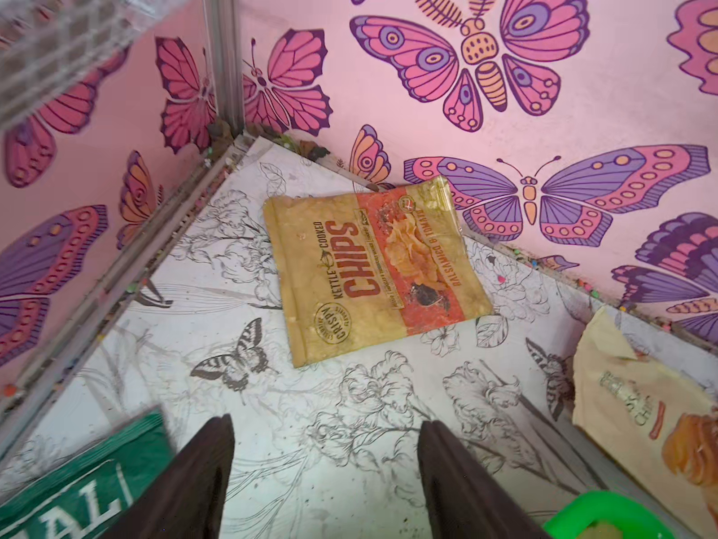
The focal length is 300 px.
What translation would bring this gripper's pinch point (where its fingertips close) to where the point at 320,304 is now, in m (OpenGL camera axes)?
(-0.039, 0.009, -0.268)

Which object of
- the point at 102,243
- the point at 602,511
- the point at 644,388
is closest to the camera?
the point at 602,511

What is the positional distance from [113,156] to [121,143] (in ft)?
0.057

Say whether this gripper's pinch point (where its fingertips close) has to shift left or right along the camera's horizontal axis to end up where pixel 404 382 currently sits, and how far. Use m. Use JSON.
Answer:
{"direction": "right", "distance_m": 0.063}

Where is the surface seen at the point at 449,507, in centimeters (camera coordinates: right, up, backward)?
(2.3, -5.9, -8.4)

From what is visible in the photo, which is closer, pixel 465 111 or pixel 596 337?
pixel 465 111

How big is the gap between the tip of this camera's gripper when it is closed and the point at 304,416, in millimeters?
257

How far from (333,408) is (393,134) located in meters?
0.347

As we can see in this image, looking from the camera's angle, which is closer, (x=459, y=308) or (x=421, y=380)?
(x=421, y=380)

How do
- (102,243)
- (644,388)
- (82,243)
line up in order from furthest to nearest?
(644,388) → (102,243) → (82,243)

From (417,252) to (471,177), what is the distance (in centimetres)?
12.8

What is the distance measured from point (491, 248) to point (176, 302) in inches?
18.32

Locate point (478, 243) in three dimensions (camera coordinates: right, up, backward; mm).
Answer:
(187, 39, -505)

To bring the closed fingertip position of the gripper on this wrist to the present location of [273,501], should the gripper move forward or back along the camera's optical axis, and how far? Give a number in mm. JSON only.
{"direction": "forward", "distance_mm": 191}

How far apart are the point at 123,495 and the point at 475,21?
1.757 feet

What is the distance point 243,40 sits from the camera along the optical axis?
388mm

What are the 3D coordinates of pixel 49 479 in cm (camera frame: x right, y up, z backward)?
(-26.9, -17.2, -23.7)

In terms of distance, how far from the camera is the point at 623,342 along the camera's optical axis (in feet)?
1.507

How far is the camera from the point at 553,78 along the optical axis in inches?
13.38

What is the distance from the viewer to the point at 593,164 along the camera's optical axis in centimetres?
39.6

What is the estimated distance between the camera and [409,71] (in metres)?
0.368

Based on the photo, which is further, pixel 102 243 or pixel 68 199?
pixel 102 243

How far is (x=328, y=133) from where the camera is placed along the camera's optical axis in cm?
46.0

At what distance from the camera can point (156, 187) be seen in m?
0.394

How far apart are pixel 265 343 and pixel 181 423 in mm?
110

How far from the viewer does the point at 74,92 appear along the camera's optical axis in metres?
0.244

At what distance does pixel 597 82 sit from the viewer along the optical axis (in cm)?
33.4
